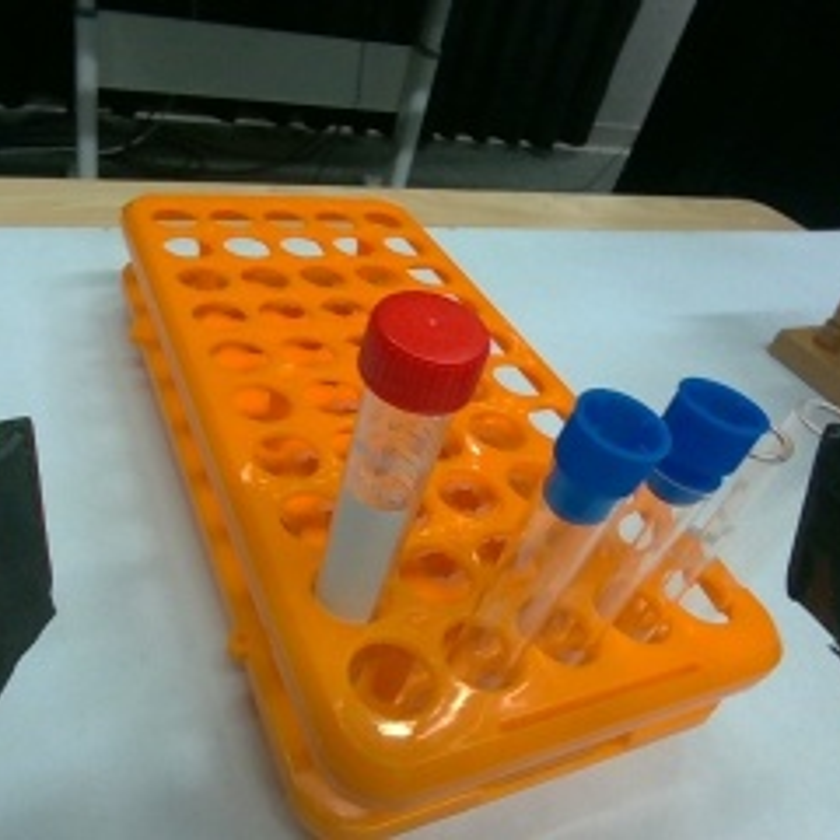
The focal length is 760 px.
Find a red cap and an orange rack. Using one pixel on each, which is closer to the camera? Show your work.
Red cap: pixel (425, 341), depth ≈ 12.2 cm
Orange rack: pixel (260, 271), depth ≈ 27.6 cm
Compare the depths: 12.2 < 27.6
Closer to the camera: red cap
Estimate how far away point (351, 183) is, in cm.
202.2
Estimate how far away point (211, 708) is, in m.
0.194
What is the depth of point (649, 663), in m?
0.173
